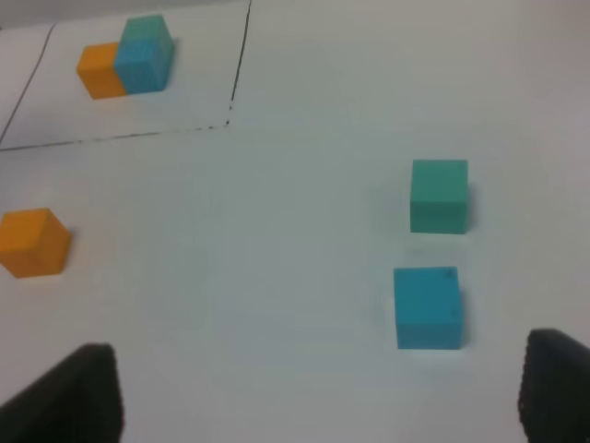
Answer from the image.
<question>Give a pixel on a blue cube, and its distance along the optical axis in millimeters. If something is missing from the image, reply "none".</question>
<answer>(429, 307), 350 mm</answer>
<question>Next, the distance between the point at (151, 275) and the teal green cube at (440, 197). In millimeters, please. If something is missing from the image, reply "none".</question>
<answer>I get 227 mm.</answer>
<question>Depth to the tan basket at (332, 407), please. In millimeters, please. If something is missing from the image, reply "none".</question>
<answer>none</answer>
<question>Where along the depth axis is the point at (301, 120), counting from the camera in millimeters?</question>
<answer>Approximately 525 mm.</answer>
